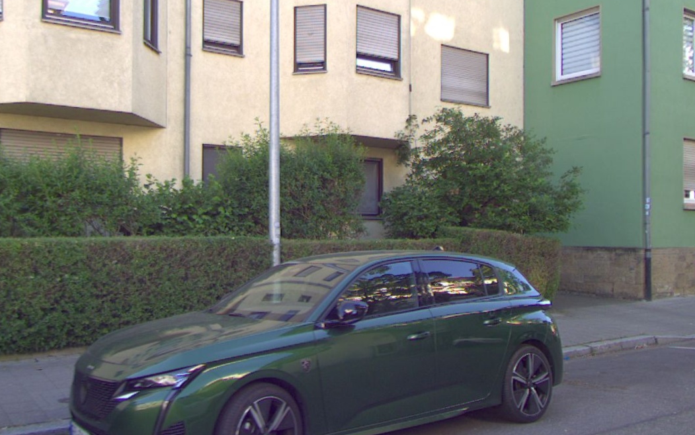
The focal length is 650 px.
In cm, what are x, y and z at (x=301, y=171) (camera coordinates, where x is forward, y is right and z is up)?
(1083, -78, 73)

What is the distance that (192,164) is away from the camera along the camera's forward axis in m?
11.8

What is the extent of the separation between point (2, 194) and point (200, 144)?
438 centimetres

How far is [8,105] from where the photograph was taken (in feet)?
30.6

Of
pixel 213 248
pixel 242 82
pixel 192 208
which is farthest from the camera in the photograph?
pixel 242 82

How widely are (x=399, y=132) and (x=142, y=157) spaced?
17.3 feet

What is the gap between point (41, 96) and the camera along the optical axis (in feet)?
29.9

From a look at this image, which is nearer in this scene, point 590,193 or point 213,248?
point 213,248

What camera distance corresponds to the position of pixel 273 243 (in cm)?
918

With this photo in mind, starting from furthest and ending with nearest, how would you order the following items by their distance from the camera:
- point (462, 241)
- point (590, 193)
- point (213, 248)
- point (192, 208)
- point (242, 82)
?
1. point (590, 193)
2. point (242, 82)
3. point (462, 241)
4. point (192, 208)
5. point (213, 248)

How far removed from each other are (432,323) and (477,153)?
7.76 metres

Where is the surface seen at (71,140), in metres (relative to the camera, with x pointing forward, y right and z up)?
(10.42, -4.64, 1.25)

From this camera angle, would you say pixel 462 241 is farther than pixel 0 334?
Yes

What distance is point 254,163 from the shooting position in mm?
10330

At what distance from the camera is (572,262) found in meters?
16.6

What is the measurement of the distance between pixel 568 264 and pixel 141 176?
1061cm

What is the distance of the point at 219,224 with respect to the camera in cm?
990

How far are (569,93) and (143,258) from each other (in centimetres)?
1230

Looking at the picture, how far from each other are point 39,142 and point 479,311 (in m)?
7.86

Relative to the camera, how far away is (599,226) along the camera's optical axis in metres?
16.1

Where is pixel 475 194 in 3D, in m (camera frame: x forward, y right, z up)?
(12.53, 2.33, 0.40)

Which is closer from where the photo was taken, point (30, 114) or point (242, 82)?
point (30, 114)

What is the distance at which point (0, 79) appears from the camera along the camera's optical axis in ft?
29.5
